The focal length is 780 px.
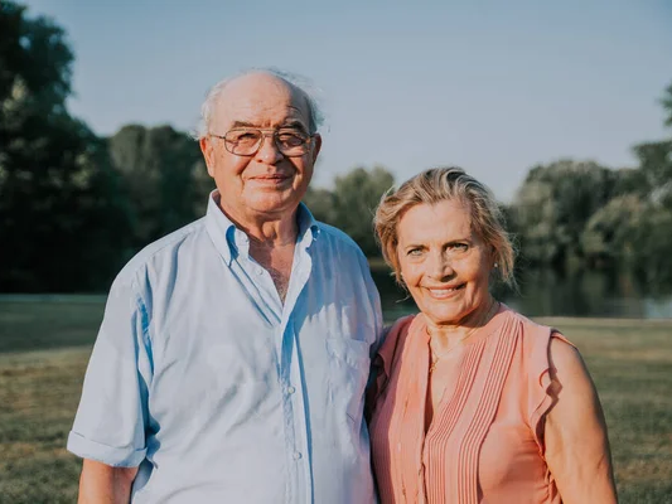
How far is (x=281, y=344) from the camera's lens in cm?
220

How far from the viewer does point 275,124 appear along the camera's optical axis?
92.2 inches

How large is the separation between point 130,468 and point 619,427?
229 inches

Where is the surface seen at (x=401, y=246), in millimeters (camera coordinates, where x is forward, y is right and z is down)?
(2508, 211, -18)

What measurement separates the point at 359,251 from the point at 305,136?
50cm

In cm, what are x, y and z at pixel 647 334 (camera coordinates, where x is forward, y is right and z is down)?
(1371, 545, 144)

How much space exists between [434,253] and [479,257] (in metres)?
0.14

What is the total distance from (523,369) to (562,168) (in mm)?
43215

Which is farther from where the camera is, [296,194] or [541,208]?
[541,208]

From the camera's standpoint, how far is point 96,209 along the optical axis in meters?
27.8

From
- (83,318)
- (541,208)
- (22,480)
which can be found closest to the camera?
(22,480)

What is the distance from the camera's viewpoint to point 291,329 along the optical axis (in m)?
2.25

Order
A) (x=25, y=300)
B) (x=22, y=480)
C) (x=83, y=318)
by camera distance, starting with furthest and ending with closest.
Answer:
(x=25, y=300)
(x=83, y=318)
(x=22, y=480)

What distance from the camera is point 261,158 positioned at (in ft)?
7.59

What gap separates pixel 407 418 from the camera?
231 cm

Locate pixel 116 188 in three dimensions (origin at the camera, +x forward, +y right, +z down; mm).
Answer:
(29241, -8289, -2406)

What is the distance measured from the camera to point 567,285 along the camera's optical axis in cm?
3163

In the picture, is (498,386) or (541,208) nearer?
(498,386)

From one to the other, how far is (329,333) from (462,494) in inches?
23.2

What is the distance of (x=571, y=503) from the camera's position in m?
2.17

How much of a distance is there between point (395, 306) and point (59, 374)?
9622 millimetres

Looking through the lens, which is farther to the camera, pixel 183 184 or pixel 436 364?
pixel 183 184

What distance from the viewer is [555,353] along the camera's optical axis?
221 cm
